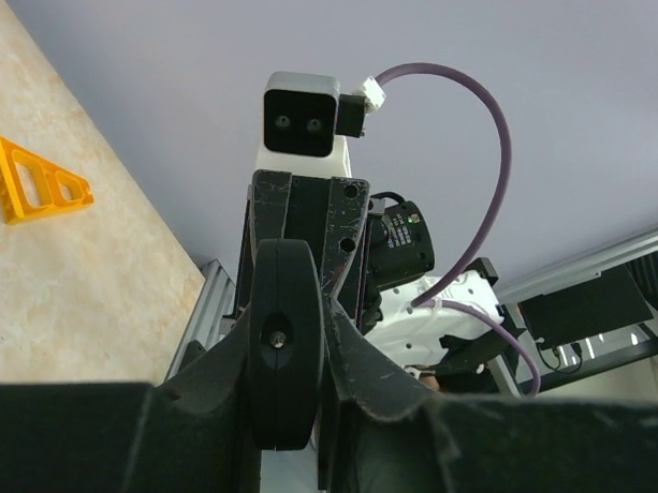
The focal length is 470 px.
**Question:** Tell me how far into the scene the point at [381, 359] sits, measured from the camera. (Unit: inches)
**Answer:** 4.0

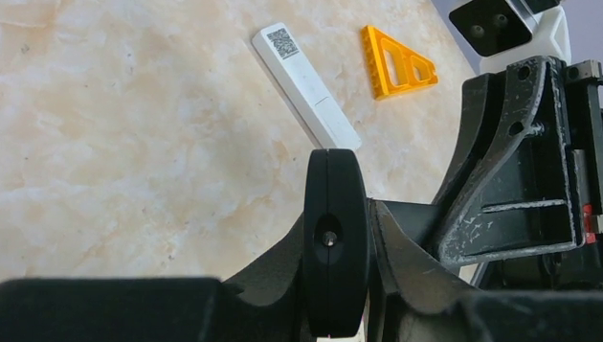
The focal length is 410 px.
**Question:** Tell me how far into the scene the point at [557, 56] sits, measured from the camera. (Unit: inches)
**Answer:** 8.6

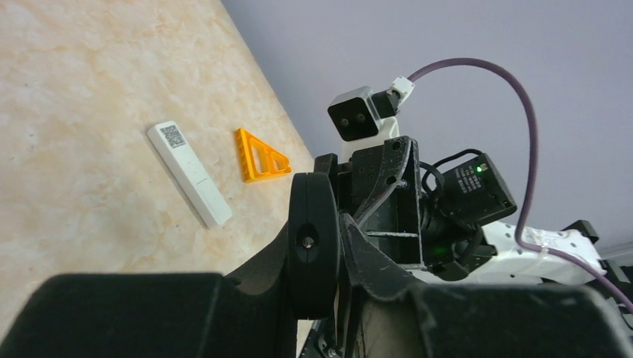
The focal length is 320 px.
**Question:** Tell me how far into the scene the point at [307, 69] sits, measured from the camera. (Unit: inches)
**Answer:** 29.6

